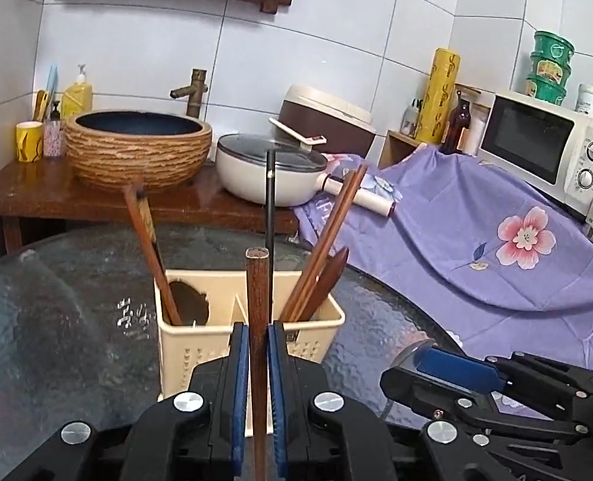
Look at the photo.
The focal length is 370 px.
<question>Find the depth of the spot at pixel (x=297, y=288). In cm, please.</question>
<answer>32.4cm</answer>
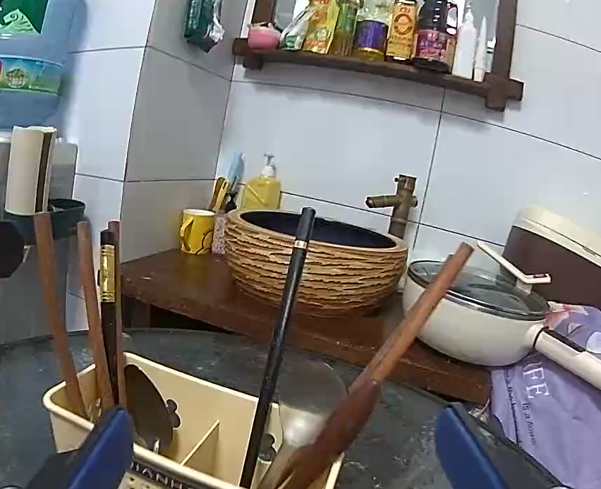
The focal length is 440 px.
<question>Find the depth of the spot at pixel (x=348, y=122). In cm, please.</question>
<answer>112.1cm</answer>
